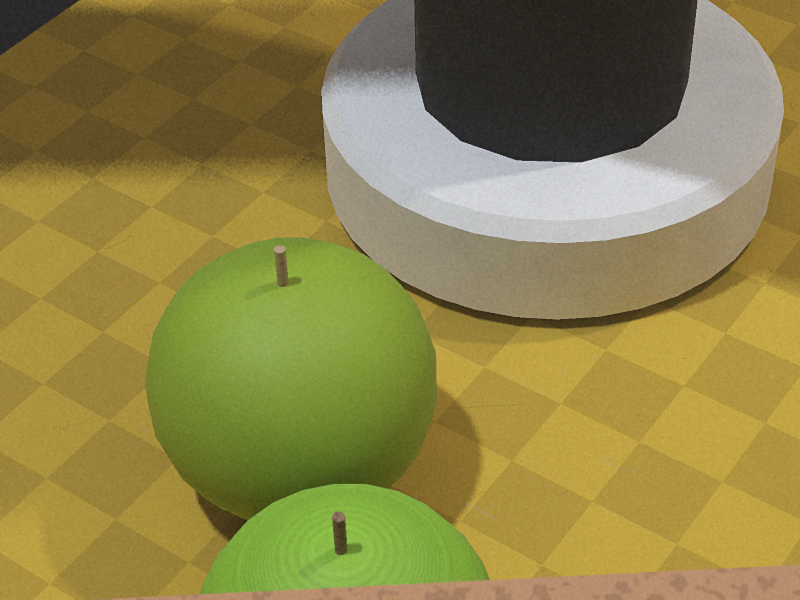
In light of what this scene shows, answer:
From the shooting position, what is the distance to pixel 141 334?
0.456 metres

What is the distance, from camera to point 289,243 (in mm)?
393

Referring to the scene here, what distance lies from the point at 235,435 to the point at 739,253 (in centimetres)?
16.6

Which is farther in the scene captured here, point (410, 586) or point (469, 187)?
point (469, 187)

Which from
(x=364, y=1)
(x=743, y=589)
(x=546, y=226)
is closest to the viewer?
(x=743, y=589)

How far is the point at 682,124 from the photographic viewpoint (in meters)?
0.459

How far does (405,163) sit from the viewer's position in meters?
0.450

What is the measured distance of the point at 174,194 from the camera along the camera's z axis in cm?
49.7

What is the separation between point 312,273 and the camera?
38.1cm

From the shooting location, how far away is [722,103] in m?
0.465

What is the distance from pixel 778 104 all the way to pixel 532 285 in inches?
3.48

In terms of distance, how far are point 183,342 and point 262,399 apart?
0.024 m

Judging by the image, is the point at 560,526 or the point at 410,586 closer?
the point at 410,586

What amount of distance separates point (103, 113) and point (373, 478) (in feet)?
0.633

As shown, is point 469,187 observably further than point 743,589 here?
Yes

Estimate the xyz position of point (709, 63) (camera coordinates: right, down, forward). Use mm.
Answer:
(86, -66, 478)

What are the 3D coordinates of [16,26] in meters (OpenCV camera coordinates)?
(-0.405, -0.289, 1.814)

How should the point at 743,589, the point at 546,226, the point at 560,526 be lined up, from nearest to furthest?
the point at 743,589
the point at 560,526
the point at 546,226

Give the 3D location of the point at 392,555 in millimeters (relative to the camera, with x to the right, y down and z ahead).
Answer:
(-1, 49, 331)

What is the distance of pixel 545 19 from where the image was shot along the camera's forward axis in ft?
1.373

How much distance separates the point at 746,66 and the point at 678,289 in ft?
0.228

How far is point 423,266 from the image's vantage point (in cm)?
45.4

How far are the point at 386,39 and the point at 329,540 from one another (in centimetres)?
19.9
